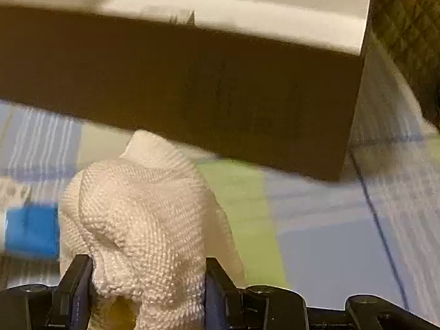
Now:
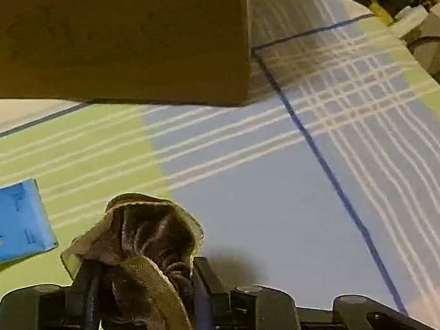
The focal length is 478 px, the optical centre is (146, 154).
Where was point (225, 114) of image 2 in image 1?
[320, 189]
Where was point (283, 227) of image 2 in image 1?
[347, 272]
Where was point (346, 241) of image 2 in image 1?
[386, 289]
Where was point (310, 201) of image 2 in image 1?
[368, 258]
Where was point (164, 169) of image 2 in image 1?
[273, 220]
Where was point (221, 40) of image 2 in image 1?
[333, 137]
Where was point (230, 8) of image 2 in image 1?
[344, 118]
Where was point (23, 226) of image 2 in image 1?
hidden
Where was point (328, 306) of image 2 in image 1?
hidden
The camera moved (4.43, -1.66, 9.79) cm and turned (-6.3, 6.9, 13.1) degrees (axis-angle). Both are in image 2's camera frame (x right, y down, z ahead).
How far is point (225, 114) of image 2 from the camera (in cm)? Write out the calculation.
In image 1: (320, 189)
Lens distortion: too large to triangulate
Depth ≈ 25.6 cm
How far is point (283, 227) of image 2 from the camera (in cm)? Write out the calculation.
In image 1: (347, 272)
Lens distortion: too large to triangulate
Depth ≈ 21.1 cm
